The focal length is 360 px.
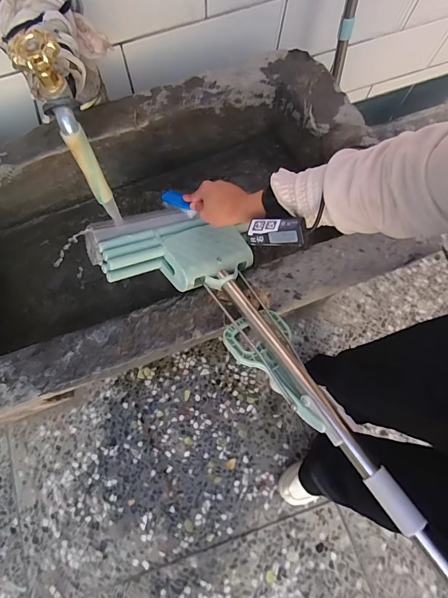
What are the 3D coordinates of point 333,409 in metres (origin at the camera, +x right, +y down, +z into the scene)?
(0.132, 0.130, 0.488)

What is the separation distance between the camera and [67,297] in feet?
2.372

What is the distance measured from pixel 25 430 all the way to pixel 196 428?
1.777 feet

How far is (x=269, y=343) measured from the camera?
53.4 cm

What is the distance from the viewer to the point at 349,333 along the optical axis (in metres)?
1.276

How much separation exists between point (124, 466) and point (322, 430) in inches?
34.06

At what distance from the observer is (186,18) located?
2.240 feet

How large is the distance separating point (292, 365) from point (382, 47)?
3.398 ft

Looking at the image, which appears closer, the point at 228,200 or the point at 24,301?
the point at 228,200

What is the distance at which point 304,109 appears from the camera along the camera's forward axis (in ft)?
2.188

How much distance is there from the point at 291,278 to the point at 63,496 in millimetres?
997

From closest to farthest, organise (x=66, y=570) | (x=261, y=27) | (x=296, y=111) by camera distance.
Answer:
(x=296, y=111) < (x=261, y=27) < (x=66, y=570)

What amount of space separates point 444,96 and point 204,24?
1145mm

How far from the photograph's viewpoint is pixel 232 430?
1197 mm

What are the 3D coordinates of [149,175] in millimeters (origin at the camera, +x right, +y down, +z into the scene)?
(-167, -280, 759)

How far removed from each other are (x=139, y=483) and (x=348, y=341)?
31.03 inches

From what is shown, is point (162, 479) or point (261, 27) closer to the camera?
point (261, 27)

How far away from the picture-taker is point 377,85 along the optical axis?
3.855 ft

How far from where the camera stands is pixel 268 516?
1.154 meters

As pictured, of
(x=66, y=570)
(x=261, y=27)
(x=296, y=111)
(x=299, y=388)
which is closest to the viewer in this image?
(x=299, y=388)

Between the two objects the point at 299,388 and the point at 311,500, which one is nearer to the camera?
the point at 299,388

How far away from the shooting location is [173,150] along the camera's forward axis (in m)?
0.721

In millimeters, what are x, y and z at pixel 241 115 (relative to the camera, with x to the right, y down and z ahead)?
(36, -392, 719)
